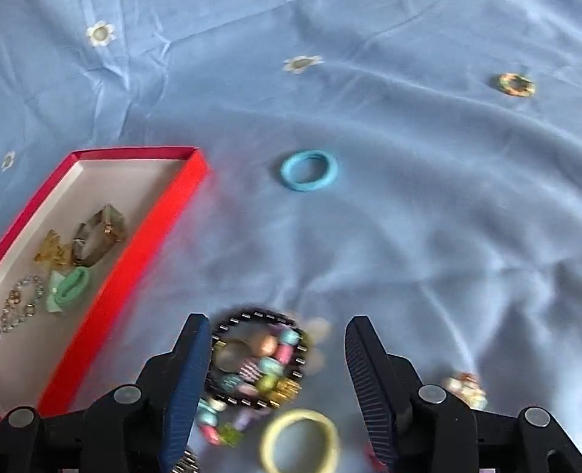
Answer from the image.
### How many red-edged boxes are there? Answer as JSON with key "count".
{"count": 1}

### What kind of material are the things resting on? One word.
Fabric

### I want the one farther from the camera, point <384, 137> or point <456, 280>.
point <384, 137>

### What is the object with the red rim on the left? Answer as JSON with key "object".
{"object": "box"}

### Which is further off, the blue bedsheet at <449, 236> or point <386, 185>?
point <386, 185>

